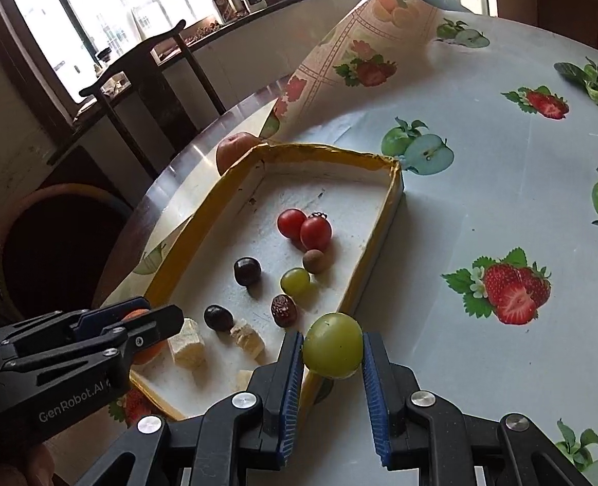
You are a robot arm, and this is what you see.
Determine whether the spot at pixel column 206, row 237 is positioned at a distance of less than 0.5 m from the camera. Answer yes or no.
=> Yes
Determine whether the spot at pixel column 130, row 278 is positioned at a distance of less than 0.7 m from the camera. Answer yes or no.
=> Yes
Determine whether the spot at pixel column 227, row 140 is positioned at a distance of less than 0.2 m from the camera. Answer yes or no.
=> No
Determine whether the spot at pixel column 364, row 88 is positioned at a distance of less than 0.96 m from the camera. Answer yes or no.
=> Yes
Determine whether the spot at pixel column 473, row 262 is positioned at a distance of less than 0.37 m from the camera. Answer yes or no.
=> Yes
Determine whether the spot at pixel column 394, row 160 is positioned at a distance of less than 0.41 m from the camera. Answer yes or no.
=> Yes
